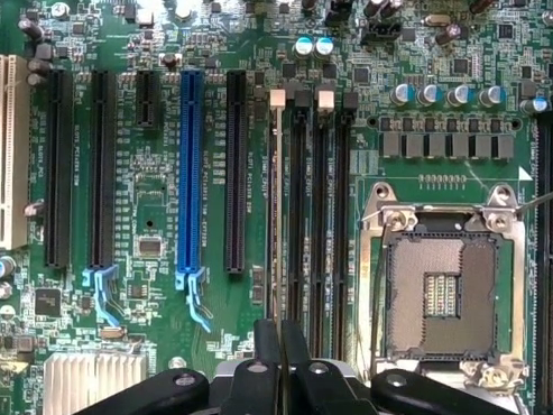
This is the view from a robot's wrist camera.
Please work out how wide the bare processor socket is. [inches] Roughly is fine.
About 2 inches
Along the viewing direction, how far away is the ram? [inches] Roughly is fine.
About 8 inches
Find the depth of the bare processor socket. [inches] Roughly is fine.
About 8 inches
